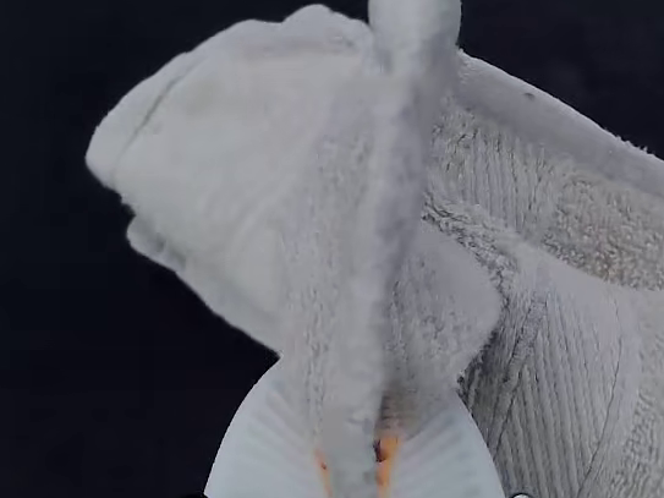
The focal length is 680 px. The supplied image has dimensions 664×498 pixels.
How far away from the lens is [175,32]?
271 mm

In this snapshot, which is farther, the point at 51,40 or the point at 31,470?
the point at 51,40

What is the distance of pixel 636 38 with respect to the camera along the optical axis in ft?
0.64

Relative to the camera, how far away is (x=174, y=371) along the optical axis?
216mm

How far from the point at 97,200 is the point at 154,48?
0.07 meters

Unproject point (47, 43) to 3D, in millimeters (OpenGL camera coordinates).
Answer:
(-151, 108, -308)

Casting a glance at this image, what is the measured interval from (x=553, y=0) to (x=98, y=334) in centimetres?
20.4

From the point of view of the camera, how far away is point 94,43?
29.1 cm

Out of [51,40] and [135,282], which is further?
[51,40]

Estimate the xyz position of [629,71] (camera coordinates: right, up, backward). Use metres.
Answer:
(0.096, 0.058, -0.194)

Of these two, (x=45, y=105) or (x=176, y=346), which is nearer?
(x=176, y=346)

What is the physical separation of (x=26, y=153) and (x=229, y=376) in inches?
6.23

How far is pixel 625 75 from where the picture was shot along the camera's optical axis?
194mm

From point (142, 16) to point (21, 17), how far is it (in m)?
0.11

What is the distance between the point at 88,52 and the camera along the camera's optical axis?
0.29 metres

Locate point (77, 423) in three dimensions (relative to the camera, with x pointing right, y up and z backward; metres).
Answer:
(-0.094, -0.064, -0.224)

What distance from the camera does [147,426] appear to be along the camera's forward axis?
0.21 meters

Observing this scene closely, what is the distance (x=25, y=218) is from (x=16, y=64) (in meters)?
0.10

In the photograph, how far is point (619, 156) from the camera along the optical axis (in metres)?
0.19

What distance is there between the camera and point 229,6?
265 mm
